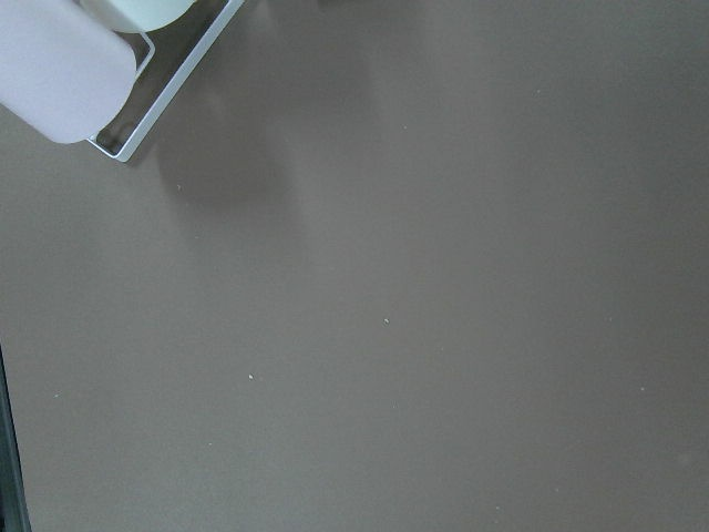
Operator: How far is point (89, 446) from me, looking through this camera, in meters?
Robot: 0.395 metres
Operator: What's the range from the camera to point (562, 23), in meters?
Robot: 0.375 metres
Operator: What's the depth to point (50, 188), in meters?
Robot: 0.401 metres
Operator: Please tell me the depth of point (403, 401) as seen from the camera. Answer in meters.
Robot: 0.379 metres
